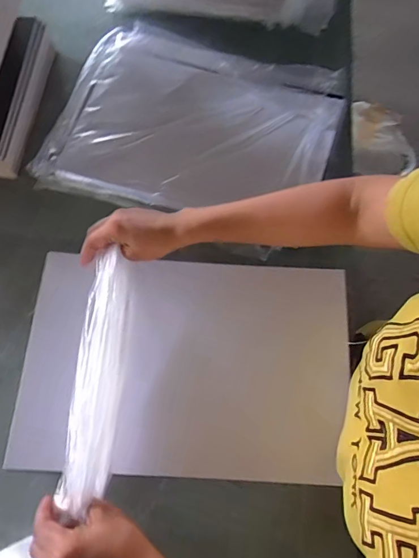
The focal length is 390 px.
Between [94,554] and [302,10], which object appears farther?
[302,10]

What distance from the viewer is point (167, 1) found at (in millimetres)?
629

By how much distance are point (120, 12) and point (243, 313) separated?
0.602 meters

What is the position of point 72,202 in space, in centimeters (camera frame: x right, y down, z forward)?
(-19.9, -11.0, 57.1)

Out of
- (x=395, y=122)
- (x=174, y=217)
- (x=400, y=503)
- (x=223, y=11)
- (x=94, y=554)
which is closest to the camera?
(x=400, y=503)

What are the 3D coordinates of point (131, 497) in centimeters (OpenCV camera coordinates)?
(-9.1, 25.6, 46.2)

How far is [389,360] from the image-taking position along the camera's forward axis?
1.033 feet

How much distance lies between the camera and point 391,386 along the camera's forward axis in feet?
1.005

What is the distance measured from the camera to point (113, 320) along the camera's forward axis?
1.394ft

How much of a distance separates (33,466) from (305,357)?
1.085ft

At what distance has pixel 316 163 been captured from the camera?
59.1 cm

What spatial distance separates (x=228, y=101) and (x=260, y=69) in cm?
7.2

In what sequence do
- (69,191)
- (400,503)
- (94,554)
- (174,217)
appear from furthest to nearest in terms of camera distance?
(69,191) → (174,217) → (94,554) → (400,503)

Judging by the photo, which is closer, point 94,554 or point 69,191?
point 94,554

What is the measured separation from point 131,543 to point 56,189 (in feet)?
1.483

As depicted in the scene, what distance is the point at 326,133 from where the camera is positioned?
0.608 metres

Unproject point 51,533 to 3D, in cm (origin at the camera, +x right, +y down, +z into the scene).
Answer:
(-14.4, 23.2, 35.8)

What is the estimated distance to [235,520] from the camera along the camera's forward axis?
47.7 cm

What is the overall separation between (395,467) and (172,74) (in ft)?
2.049

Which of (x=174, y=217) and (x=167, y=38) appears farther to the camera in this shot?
(x=167, y=38)

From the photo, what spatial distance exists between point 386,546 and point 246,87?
2.014 ft

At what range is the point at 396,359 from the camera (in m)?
0.308

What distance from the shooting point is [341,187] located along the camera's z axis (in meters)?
0.413
